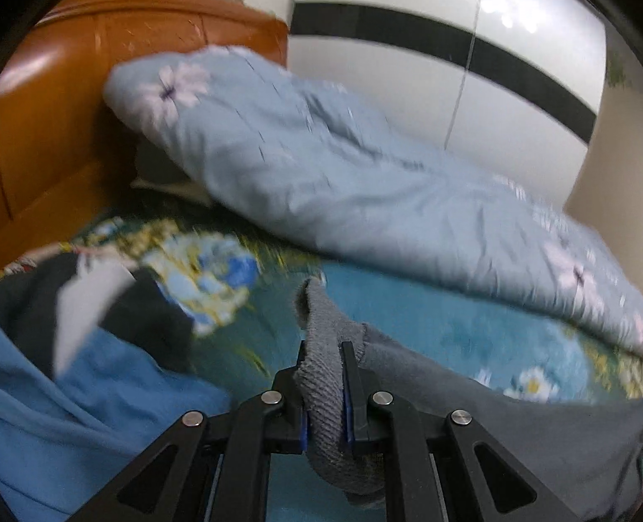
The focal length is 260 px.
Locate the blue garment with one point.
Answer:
[68,425]

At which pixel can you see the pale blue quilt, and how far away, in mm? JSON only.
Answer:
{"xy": [360, 175], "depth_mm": 445}

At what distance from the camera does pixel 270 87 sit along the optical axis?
41.0cm

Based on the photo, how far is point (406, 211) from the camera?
0.397 m

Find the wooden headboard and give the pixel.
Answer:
(59, 124)

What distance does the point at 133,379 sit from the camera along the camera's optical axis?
0.142 meters

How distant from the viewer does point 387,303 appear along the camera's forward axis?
32.8cm

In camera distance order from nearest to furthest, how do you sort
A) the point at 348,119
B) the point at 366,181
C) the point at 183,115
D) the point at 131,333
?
the point at 131,333, the point at 183,115, the point at 366,181, the point at 348,119

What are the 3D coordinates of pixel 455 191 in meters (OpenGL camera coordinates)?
(0.289, 0.155, -0.490)

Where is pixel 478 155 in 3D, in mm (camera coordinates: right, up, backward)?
(898, 628, -1189)

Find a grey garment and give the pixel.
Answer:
(507, 421)

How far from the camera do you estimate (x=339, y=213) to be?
35.4 cm

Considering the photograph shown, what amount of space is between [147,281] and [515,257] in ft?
1.728

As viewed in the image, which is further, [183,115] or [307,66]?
[307,66]

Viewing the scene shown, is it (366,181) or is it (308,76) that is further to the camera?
(308,76)

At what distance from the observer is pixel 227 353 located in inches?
9.69

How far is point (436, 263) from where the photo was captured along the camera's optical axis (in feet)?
1.125

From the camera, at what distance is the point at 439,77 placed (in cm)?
100.4

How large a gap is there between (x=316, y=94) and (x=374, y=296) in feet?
1.627

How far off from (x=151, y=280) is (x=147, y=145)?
12.96 inches

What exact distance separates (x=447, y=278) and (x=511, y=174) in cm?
138.4
